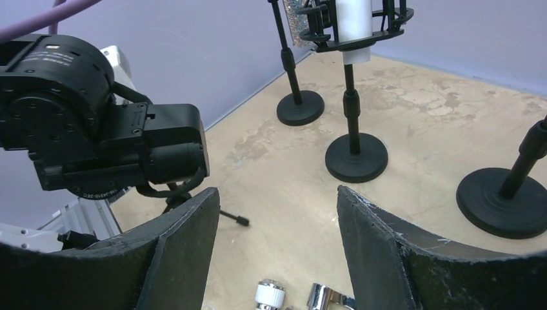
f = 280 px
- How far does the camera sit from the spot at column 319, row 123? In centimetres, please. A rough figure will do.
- 60 cm or so.
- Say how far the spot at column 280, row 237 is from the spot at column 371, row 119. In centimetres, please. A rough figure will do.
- They're about 30 cm apart.
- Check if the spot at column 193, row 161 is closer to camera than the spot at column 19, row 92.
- no
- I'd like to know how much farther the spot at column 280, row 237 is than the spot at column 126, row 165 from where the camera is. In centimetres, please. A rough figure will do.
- Roughly 21 cm farther from the camera.
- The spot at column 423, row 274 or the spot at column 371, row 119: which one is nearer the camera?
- Going with the spot at column 423, row 274.
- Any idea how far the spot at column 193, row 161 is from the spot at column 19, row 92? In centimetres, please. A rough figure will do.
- Around 12 cm, point to point.
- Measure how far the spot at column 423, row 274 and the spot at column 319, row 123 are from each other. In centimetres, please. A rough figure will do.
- Around 55 cm.
